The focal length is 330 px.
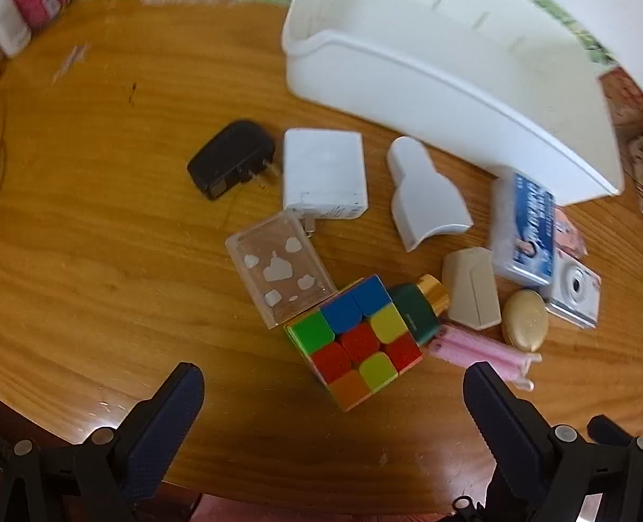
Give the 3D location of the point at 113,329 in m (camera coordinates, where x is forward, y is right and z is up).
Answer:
(0.190, -0.144, -0.045)

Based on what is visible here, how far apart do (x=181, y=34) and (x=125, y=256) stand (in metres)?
0.22

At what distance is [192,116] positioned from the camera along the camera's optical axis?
227 millimetres

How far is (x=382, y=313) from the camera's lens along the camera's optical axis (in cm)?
17.0

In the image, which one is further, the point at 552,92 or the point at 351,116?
the point at 552,92

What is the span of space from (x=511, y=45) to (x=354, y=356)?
433 millimetres

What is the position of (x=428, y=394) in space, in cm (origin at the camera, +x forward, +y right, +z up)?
(22.1, 8.0, -9.9)

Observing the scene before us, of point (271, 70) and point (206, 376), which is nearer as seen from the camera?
point (206, 376)

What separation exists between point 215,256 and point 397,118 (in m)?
0.17

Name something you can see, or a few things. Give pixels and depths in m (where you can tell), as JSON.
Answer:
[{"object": "white charger", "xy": [325, 174], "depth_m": 0.204}, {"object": "colour cube", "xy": [357, 339], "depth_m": 0.165}, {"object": "white bin", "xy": [442, 51], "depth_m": 0.289}, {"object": "clear case", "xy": [277, 270]}, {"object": "black plug", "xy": [232, 166], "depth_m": 0.200}]

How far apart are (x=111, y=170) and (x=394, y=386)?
26.8 cm

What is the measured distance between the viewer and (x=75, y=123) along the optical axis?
207 mm

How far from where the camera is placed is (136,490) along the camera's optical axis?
0.06m

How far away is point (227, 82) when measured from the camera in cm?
23.7

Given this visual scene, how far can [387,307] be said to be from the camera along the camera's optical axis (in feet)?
0.56

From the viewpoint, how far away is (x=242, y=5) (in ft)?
0.84

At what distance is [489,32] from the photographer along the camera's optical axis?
304mm

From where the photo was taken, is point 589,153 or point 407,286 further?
point 589,153
